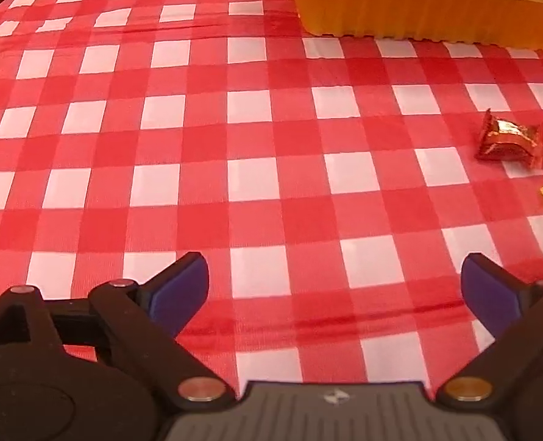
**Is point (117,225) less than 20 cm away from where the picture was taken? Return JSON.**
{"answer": false}

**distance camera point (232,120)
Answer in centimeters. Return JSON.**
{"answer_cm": 27.3}

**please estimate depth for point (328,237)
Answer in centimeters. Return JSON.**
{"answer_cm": 22.9}

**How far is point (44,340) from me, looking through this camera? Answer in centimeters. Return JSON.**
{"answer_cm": 7.6}

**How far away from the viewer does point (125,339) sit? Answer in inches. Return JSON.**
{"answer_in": 3.1}

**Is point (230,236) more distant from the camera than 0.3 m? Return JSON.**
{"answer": false}

